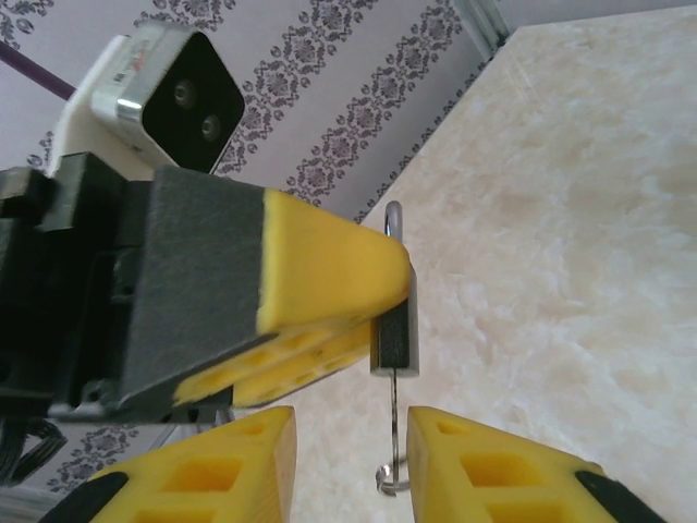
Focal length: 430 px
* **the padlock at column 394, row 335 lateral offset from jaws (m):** right by 0.011
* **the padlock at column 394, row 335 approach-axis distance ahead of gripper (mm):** 19
